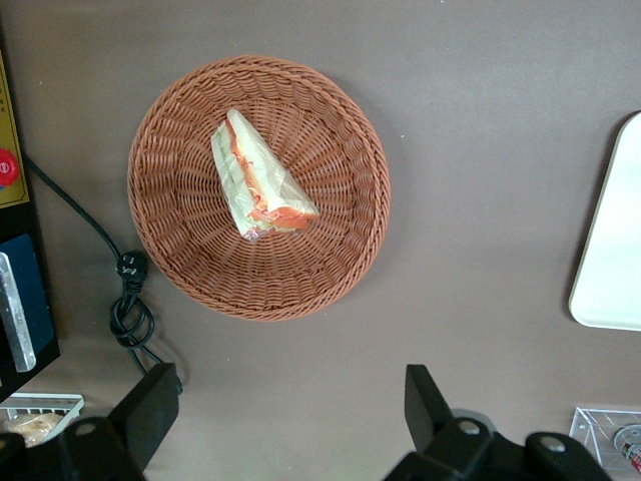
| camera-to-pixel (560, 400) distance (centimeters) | 54.4 |
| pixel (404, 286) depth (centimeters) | 50.6 |
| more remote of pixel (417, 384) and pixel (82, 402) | pixel (82, 402) |
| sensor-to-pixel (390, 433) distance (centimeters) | 58.0 |
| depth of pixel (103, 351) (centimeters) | 56.8 |
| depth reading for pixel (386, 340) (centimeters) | 53.2 |
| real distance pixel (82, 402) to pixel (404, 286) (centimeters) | 51.2 |
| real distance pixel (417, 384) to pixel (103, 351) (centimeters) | 57.4 |
